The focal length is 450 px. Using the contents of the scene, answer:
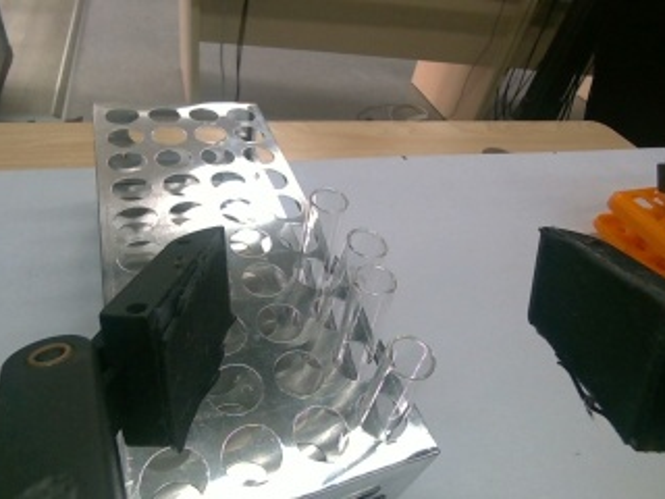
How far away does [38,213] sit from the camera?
298mm

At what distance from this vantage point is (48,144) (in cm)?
38.4

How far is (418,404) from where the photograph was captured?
25.0 cm

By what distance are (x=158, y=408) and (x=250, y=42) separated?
5.052ft

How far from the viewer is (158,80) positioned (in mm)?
1873

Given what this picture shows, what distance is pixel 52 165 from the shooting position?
1.197 ft

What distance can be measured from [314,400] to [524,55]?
1.85 metres

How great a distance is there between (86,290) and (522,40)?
5.847 feet

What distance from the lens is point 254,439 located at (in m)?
0.14

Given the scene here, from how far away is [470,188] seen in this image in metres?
0.42

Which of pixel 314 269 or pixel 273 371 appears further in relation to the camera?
pixel 314 269

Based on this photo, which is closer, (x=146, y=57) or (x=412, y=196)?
(x=412, y=196)

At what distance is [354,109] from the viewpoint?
2.01 m

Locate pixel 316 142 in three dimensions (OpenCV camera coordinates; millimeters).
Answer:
(-16, -110, 465)

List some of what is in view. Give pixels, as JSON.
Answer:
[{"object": "tubes", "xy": [393, 344]}]

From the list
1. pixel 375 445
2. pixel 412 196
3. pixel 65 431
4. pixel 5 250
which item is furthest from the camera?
pixel 412 196

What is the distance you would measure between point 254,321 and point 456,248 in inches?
8.58

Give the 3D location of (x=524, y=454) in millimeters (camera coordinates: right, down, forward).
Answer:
(103, 110, 240)
